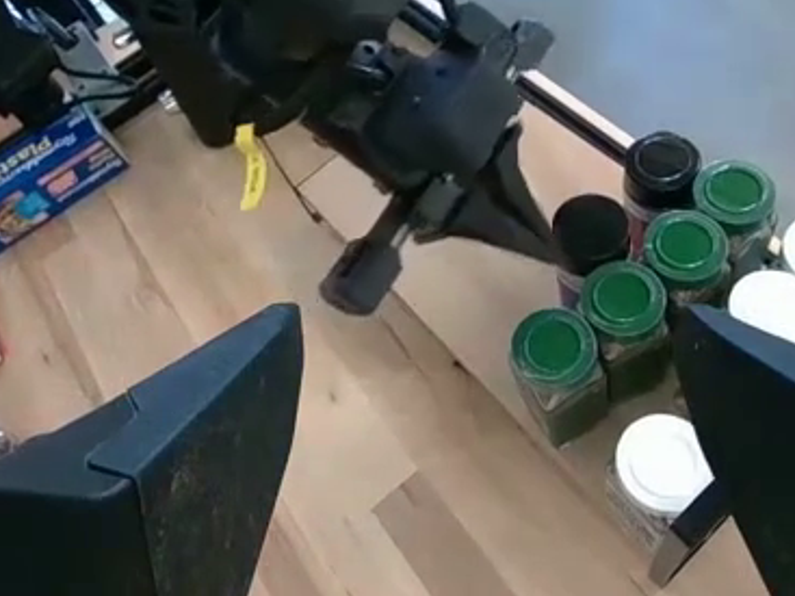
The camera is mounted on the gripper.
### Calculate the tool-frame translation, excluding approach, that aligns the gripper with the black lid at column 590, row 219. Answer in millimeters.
Right by 84 millimeters, then down by 91 millimeters

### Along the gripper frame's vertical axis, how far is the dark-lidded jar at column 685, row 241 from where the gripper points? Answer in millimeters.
Down by 93 millimeters

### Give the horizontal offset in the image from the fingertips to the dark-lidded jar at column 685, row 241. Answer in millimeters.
Right by 131 millimeters

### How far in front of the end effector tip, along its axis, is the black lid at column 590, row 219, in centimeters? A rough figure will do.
28 centimeters

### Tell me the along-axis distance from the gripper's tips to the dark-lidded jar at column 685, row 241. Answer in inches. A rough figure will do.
10 inches

